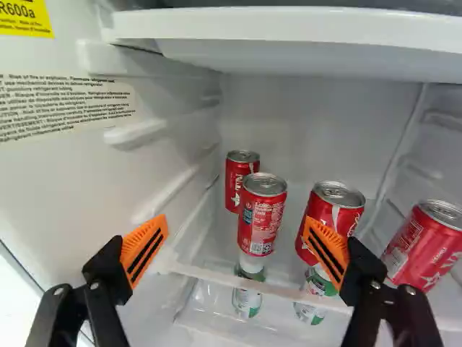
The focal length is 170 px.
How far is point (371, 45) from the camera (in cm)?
9.2
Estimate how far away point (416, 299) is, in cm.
9.0
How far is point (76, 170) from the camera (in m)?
0.116
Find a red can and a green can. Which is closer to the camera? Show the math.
Red can: pixel (263, 193), depth ≈ 19.0 cm
Green can: pixel (318, 285), depth ≈ 26.4 cm
Compare the depths: 19.0 < 26.4
Answer: red can
